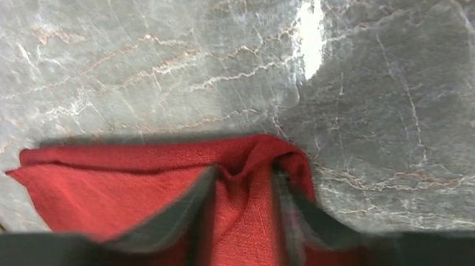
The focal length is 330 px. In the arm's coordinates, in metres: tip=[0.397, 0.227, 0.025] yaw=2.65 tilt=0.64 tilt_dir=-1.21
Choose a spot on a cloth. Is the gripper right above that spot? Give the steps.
Cloth: pixel (96, 191)
Where the gripper would land: (252, 165)
Offset right in the picture ≈ -0.128 m
Offset up in the picture ≈ -0.061 m
Picture right, in the arm's axes = (cos(yaw), sin(yaw)) = (cos(2.65), sin(2.65)) = (-0.882, 0.472)
Picture up, in the arm's axes = (-sin(yaw), cos(yaw)) = (-0.472, -0.882)
Move = offset right * picture right + offset up * picture up = -0.128 * (-0.882, 0.472) + (-0.061) * (-0.472, -0.882) = (0.142, -0.007) m
Target = tip + move = (0.397, 0.227) + (0.142, -0.007) = (0.539, 0.220) m
Length of the move = sqrt(0.142^2 + (-0.007)^2) = 0.142 m
Lined up (within 0.02 m)? 0.142 >= 0.02, so no
